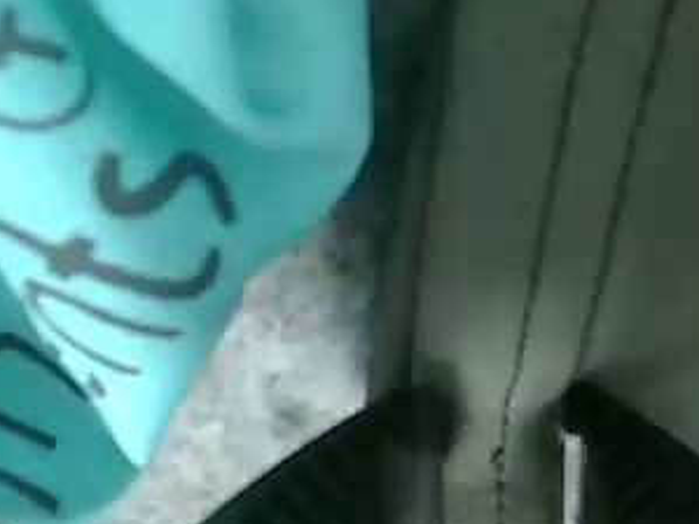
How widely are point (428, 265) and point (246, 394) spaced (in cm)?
3.6

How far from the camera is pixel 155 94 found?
9.8 cm

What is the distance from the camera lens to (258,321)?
13.2cm

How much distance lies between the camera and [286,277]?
0.420 feet

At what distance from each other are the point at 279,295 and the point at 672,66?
54mm

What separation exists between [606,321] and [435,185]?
2.5 cm

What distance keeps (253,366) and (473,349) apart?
0.100 feet

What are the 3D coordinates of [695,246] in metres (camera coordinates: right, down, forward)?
(0.037, -0.002, 0.111)

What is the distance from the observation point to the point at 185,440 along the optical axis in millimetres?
143

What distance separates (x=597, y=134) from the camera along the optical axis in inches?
4.11

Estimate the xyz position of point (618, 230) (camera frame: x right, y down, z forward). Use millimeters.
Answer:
(28, -3, 110)

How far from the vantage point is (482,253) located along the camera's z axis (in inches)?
4.42

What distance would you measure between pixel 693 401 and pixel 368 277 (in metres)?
0.04

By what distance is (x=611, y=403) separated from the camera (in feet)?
0.39

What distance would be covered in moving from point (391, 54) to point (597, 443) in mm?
47

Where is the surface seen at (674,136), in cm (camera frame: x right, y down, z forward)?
(3.3, -1.3, 10.5)

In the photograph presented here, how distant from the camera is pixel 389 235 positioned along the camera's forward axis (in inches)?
4.67

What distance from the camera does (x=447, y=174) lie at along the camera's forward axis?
0.11 meters
